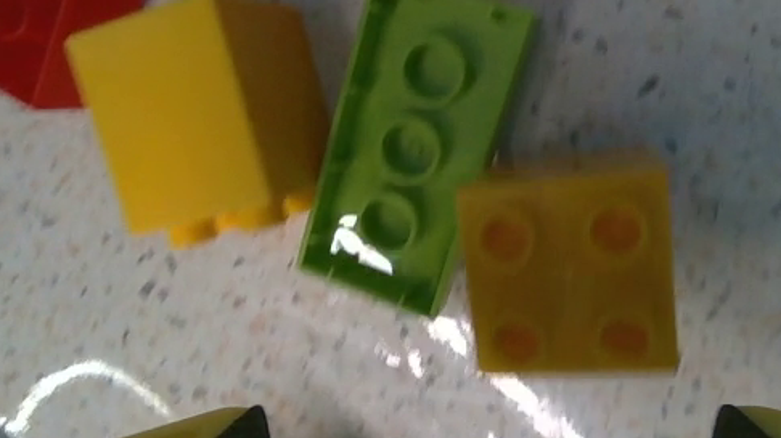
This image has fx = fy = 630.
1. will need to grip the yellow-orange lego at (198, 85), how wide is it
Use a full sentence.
The span of the yellow-orange lego at (198, 85) from edge to edge is 0.043 m.
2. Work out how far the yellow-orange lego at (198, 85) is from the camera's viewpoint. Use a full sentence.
The depth at the yellow-orange lego at (198, 85) is 0.109 m.
